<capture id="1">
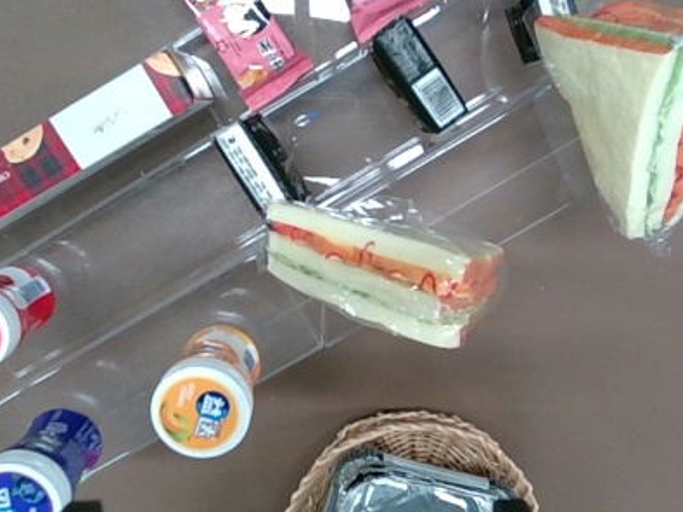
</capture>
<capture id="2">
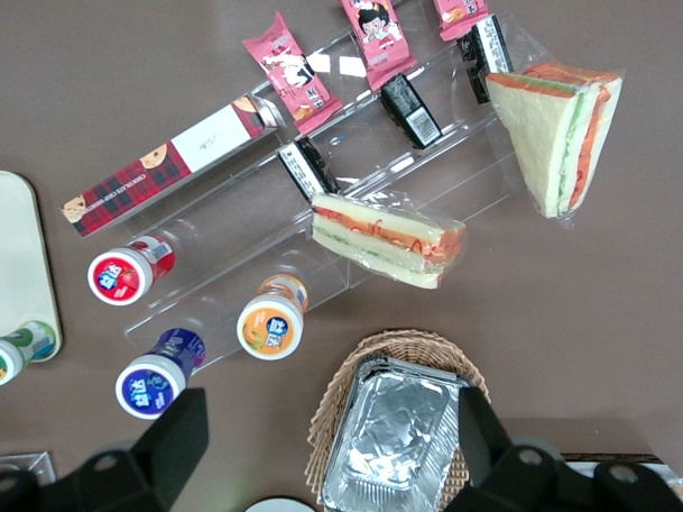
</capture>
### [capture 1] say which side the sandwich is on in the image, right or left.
Right.

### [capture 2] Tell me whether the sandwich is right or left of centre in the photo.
Right.

